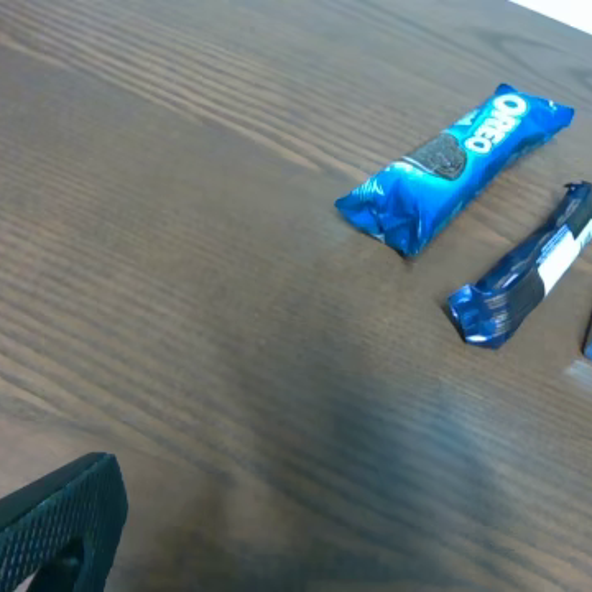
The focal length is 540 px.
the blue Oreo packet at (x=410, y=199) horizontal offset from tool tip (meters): 0.023 right
